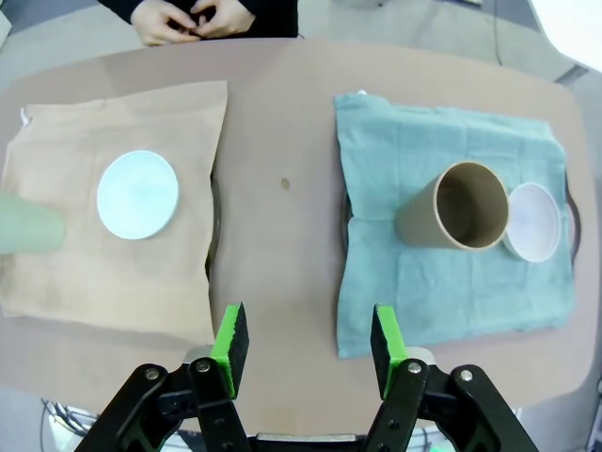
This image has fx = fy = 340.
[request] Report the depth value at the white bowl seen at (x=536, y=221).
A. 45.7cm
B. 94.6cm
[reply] A
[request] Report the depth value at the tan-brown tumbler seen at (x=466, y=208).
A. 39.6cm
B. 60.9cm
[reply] A
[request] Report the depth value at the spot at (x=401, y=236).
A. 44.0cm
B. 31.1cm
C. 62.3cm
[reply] A
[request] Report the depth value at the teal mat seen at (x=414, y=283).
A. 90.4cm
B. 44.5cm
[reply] B
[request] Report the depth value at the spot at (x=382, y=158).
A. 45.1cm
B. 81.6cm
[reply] A
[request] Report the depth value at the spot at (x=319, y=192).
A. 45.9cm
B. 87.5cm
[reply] A
